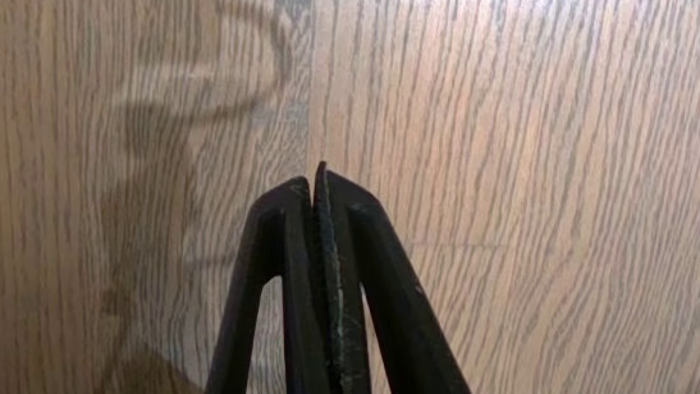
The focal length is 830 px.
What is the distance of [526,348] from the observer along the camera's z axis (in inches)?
20.47

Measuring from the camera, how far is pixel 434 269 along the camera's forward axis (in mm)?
494

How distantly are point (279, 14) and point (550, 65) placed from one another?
14.7 centimetres

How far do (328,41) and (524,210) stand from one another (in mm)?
150

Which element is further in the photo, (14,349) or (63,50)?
(14,349)

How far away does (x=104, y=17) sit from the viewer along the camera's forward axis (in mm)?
420

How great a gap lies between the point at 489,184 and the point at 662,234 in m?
0.108

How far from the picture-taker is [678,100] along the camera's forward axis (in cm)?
47.2

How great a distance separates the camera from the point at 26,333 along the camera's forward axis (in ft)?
1.575

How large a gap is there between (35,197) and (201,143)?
0.101 metres

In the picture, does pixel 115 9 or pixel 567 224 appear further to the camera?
pixel 567 224

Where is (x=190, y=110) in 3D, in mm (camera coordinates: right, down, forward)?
(-89, -48, 443)

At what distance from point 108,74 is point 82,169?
57mm

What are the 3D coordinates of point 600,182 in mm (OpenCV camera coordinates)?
(138, -8, 485)

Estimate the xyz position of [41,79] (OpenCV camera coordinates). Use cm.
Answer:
(-16.7, -6.4, 42.7)

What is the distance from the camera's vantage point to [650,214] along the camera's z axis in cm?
49.5

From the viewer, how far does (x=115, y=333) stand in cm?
48.6

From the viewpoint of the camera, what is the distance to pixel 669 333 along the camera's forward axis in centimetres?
52.4

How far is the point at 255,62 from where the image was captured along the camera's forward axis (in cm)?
43.8

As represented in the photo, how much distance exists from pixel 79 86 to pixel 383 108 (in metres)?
0.164
